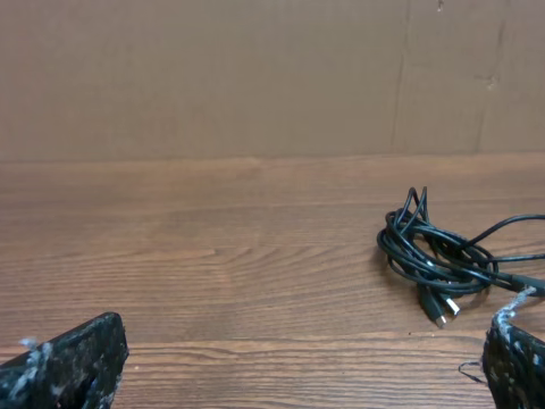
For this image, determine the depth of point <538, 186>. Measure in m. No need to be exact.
0.48m.
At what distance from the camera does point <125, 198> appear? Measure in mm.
527mm.
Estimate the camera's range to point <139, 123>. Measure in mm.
611mm.
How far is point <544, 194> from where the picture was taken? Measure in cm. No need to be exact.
46cm.
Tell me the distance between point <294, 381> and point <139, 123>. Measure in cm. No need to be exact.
49cm.
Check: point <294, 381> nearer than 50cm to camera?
Yep.
